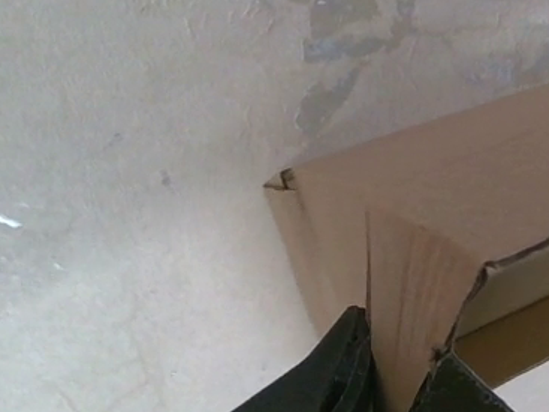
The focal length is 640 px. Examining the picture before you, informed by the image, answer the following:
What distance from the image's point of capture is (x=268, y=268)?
255 mm

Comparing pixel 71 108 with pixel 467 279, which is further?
pixel 71 108

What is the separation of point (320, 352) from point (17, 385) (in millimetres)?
170

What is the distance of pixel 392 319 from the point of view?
4.58 inches

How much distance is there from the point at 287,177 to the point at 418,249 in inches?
5.45

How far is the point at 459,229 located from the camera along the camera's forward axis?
0.332 feet

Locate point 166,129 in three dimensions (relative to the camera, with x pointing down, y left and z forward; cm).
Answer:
(-2.7, 3.7, 24.6)

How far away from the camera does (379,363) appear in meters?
0.12

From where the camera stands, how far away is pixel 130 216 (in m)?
0.25

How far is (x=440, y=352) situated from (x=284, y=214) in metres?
0.15

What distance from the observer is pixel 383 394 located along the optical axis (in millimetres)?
118

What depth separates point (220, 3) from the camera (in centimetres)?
24.5

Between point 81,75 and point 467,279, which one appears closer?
point 467,279

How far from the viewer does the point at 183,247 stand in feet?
0.82

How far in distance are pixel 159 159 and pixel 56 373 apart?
8.3 cm

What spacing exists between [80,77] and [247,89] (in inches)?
2.21

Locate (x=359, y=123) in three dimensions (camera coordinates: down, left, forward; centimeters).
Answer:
(-3.3, -3.4, 25.6)

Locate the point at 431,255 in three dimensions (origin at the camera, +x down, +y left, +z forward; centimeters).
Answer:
(0.8, -2.6, 10.3)

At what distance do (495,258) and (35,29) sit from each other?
19.7cm

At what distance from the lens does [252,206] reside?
0.829 ft
